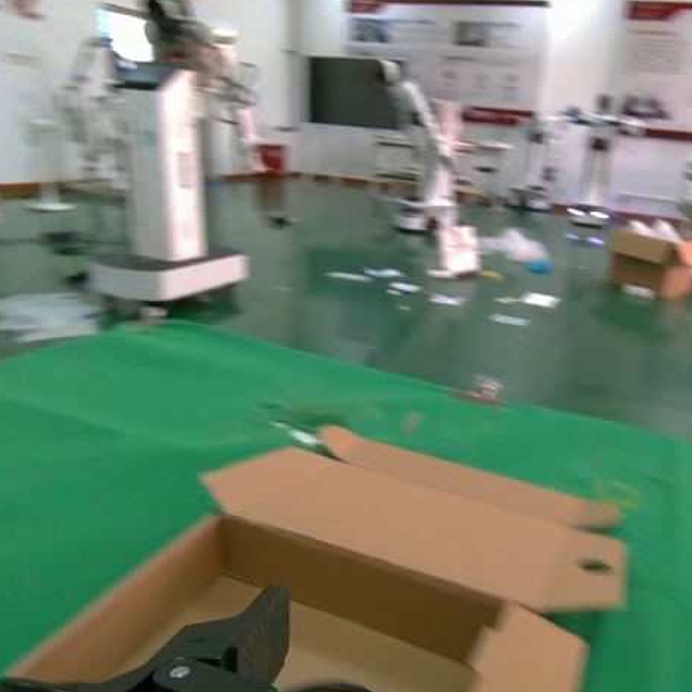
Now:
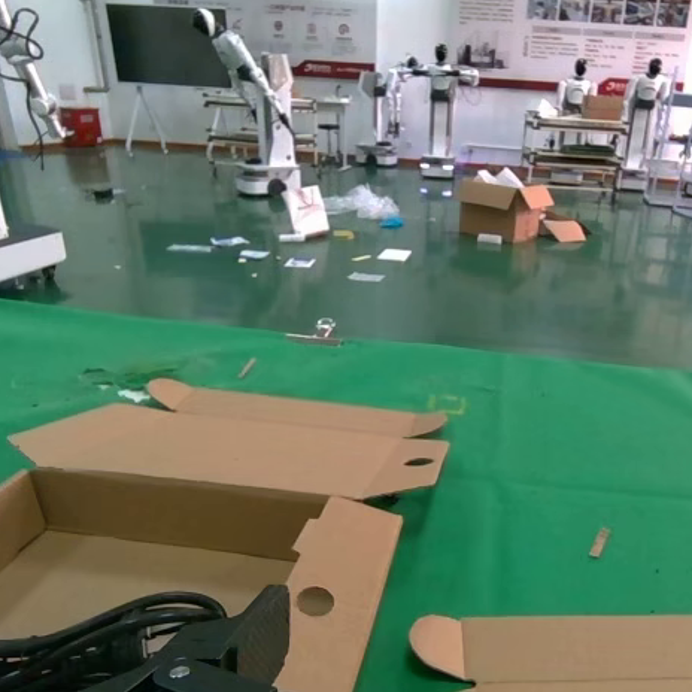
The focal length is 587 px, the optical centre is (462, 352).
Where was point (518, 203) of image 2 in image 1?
[672, 257]
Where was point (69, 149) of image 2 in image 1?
[257, 180]
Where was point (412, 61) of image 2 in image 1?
[574, 110]
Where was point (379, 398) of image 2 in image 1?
[544, 475]
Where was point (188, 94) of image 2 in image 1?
[363, 135]
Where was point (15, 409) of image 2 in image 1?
[204, 439]
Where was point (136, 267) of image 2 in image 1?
[299, 290]
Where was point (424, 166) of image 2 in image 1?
[573, 211]
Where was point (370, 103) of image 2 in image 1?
[528, 149]
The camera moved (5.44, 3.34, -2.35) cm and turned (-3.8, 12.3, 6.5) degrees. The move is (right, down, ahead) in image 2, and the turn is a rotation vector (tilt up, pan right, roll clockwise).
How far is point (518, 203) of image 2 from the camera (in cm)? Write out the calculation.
Match in image 1: (672, 257)
Lens distortion: small
Corrected for the turn = (672, 257) rotated by (3.8, -12.3, -6.5) degrees = (527, 207)
Shift in x = 527 − 518 = 9 px, too small to triangulate
Estimated depth ≈ 395.8 cm
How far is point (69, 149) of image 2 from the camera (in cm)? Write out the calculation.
Match in image 1: (257, 180)
Lens distortion: small
Corrected for the turn = (257, 180) rotated by (3.8, -12.3, -6.5) degrees = (71, 150)
Shift in x = 71 − 69 = 2 px, too small to triangulate
Estimated depth ≈ 570.2 cm
